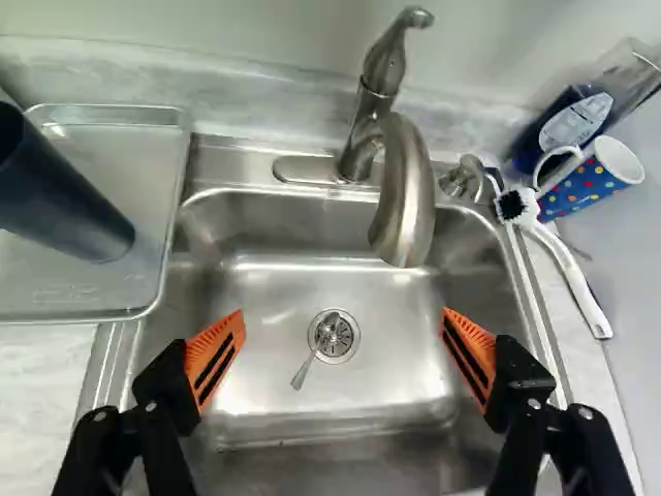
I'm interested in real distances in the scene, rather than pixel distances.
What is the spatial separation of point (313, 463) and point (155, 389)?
364 mm

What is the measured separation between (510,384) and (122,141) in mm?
542

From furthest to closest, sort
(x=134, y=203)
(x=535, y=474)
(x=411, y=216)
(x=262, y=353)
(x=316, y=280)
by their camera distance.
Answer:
(x=316, y=280), (x=262, y=353), (x=134, y=203), (x=411, y=216), (x=535, y=474)

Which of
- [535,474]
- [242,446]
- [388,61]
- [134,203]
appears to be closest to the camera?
[535,474]

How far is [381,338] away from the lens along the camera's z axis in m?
0.549

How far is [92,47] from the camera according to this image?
30.7cm

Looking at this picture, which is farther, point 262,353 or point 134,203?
point 262,353

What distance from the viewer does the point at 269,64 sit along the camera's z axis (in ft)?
1.154

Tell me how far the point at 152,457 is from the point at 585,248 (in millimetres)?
609

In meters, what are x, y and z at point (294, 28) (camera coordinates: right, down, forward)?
(-0.059, -0.299, 0.315)

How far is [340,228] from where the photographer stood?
486 millimetres

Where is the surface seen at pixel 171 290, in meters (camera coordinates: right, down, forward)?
(-0.232, 0.044, 0.340)

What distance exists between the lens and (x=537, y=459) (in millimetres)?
84

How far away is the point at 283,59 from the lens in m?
0.350

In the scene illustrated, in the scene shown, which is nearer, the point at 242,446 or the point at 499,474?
the point at 499,474

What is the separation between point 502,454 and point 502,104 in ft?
1.732

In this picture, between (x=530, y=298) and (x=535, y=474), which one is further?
(x=530, y=298)

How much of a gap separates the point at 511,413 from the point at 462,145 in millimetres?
494

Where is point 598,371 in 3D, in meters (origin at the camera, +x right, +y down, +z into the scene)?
(0.407, 0.177, 0.378)

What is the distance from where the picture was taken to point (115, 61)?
0.315 meters

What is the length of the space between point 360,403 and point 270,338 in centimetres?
22.2

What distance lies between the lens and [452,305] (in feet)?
1.766

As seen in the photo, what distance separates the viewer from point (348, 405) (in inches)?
19.03
